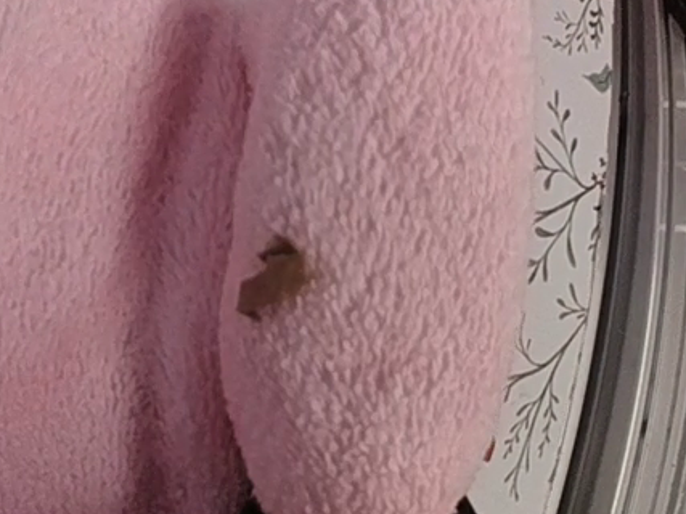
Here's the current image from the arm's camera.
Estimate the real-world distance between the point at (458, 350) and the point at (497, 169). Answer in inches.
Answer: approx. 1.0 inches
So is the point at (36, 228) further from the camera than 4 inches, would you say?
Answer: nope
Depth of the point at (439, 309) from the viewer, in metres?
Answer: approx. 0.071 metres
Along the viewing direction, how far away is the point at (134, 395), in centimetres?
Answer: approx. 8.6 centimetres
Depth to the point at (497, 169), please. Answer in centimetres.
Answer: approx. 7.3 centimetres
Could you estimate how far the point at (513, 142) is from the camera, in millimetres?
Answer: approx. 75 millimetres
